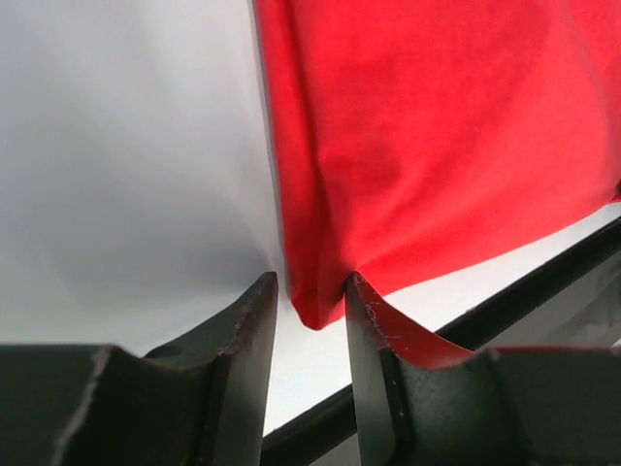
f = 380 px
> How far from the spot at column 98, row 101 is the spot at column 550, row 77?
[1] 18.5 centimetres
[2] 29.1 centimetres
1
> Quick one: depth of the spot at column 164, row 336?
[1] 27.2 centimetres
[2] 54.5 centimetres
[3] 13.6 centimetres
3
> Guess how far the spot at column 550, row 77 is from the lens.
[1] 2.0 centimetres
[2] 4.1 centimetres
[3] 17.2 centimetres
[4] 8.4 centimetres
3
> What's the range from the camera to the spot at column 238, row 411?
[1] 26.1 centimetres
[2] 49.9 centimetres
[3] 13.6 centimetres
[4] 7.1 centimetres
4
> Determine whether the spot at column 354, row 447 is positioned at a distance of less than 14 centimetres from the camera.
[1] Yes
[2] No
2
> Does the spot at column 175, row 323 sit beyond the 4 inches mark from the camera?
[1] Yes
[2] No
1
